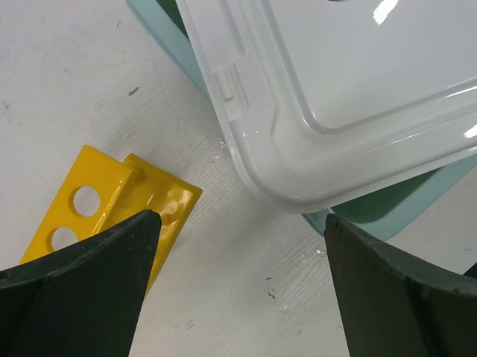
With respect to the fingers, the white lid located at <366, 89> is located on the right.
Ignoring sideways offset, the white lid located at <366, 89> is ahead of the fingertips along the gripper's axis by 48 millimetres.
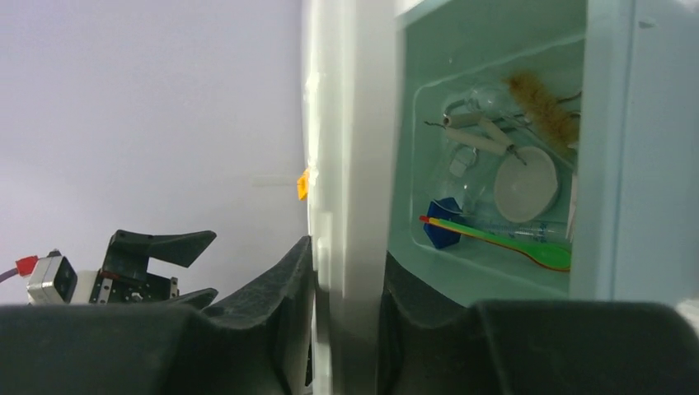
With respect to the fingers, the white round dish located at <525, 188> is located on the right.
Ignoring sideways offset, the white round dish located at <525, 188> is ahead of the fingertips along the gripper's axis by 133 millimetres.
